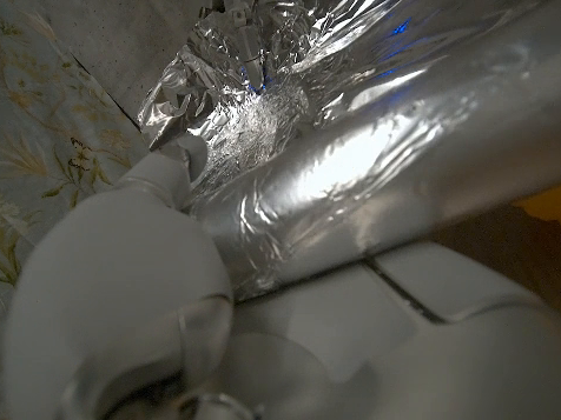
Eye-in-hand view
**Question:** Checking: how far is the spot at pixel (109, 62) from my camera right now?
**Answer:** 81.6 cm

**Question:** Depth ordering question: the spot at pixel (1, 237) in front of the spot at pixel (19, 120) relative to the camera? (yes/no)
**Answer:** yes

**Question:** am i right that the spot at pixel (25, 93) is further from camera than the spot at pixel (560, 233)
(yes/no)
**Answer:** yes

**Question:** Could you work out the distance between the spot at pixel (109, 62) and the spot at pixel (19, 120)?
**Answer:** 44.3 cm

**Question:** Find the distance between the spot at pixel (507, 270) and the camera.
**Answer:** 19.5 cm

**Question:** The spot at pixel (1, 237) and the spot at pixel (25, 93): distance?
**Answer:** 32.8 cm

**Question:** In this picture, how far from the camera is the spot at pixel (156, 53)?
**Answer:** 78.0 cm

